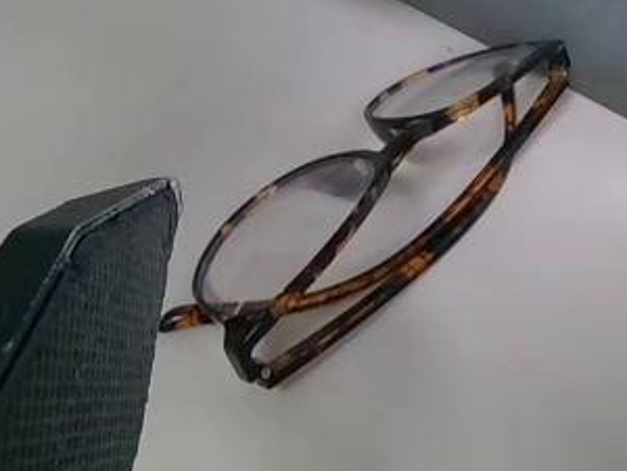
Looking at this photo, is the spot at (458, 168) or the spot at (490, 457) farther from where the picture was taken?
The spot at (458, 168)

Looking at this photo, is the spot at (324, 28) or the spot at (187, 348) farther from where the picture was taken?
The spot at (324, 28)

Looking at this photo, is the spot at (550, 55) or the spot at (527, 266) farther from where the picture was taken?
The spot at (550, 55)

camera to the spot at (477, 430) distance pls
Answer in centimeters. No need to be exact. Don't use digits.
Eighteen centimetres

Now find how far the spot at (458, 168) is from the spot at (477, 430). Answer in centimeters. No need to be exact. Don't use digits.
Eight centimetres

